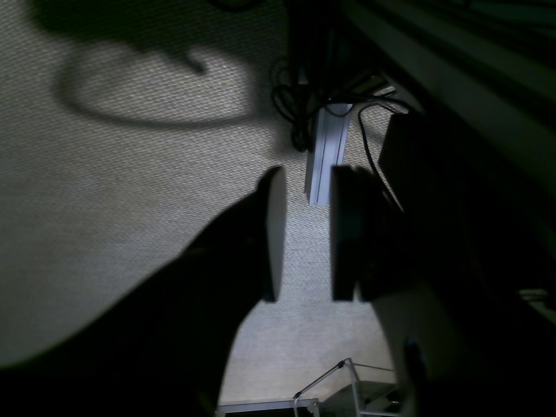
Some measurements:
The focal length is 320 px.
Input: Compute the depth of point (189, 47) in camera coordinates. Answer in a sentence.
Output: I'd say 43.6 centimetres.
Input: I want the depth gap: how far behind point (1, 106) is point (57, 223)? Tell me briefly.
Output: 13.7 centimetres.
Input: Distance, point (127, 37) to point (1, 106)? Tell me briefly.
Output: Somewhere around 21.7 centimetres.
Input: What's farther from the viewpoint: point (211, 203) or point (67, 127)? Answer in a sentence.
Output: Point (211, 203) is farther.
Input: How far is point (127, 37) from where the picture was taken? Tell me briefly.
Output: Maybe 43.2 centimetres.
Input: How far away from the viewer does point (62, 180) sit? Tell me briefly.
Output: Depth: 56.6 centimetres.
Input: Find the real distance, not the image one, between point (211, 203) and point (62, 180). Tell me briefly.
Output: roughly 23.8 centimetres
